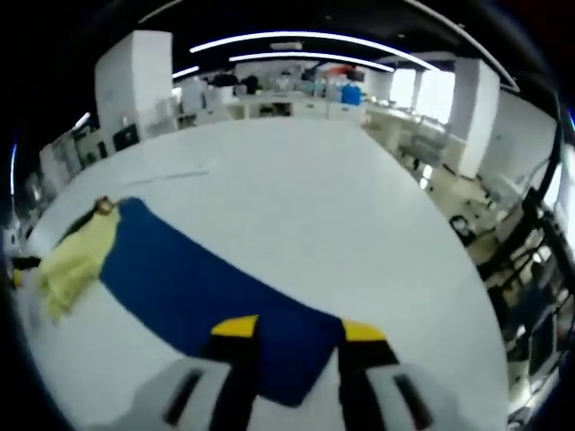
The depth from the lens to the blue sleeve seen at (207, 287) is 6.7 in.
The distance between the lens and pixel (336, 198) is 11.2 in.
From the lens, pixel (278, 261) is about 7.8 in away.
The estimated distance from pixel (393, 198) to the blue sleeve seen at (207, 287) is 12.2 in.
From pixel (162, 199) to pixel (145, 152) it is 23.1 in.
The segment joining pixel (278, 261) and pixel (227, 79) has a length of 170.7 in.
